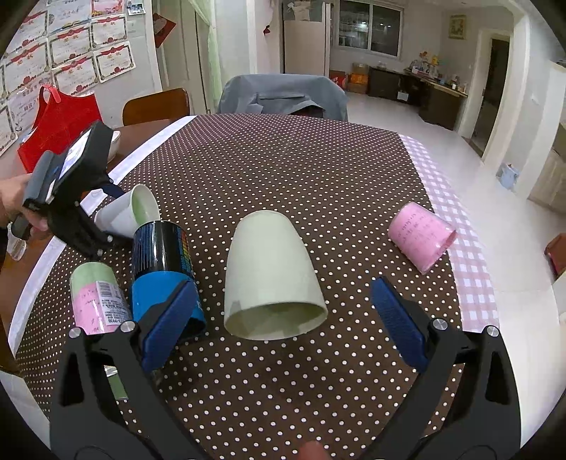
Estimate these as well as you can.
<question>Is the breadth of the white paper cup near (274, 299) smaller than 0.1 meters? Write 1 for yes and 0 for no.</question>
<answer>1</answer>
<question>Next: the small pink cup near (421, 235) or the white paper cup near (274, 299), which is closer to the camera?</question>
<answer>white paper cup</answer>
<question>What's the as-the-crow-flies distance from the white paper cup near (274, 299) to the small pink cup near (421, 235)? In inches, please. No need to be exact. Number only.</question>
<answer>7</answer>
